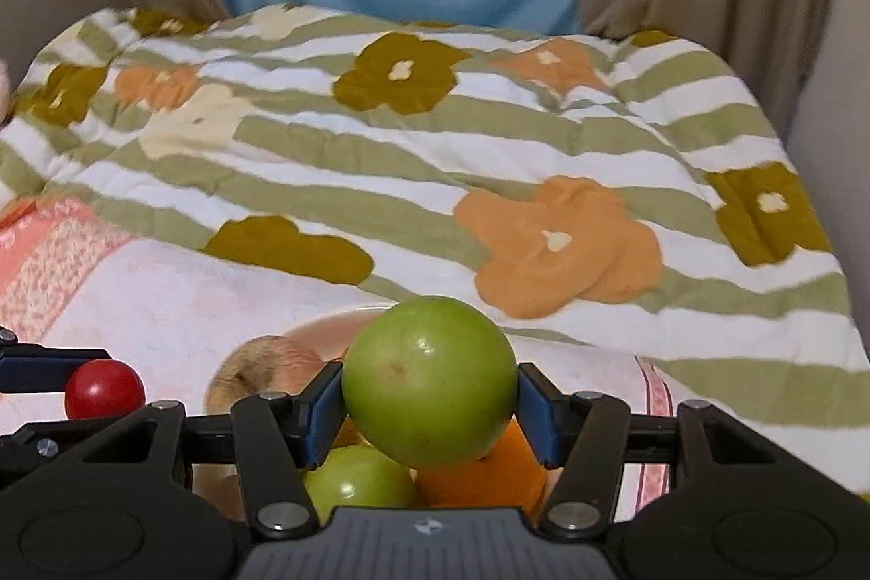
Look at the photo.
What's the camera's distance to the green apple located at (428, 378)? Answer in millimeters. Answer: 118 mm.
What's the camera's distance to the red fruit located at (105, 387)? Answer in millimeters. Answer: 145 mm.
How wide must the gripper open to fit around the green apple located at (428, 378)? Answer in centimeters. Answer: 4.6 cm.
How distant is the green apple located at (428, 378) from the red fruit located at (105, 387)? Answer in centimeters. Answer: 11.9 cm.
